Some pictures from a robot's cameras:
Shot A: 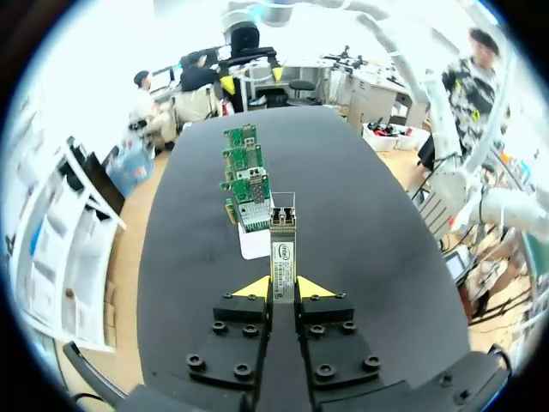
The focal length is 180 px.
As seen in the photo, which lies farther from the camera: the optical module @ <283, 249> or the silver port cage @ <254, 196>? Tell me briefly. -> My answer is the silver port cage.
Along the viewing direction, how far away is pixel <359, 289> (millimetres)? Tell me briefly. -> 273 mm from the camera.
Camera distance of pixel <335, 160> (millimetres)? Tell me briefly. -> Maybe 487 mm.
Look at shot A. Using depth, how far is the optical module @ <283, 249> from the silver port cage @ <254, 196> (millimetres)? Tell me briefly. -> Roughly 147 mm in a straight line.
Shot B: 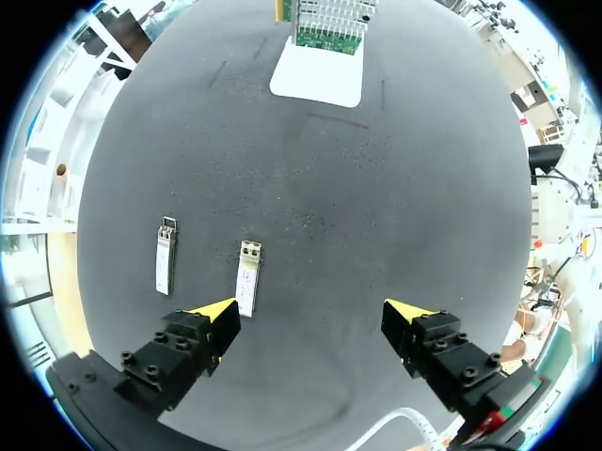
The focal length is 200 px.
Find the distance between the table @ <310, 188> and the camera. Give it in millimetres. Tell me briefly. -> The table @ <310, 188> sits about 145 mm away.
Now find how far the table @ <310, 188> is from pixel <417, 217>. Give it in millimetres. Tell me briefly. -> 93 mm or so.
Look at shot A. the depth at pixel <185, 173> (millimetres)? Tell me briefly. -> Close to 472 mm.
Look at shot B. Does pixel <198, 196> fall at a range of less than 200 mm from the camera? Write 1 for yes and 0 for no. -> 1
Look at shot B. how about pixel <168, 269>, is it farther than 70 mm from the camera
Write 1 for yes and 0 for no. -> 1
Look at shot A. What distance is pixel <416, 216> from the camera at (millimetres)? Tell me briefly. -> 360 mm, roughly.
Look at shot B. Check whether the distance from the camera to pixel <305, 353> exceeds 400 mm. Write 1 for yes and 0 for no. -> 0
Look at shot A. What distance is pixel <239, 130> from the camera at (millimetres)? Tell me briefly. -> The depth is 319 mm.
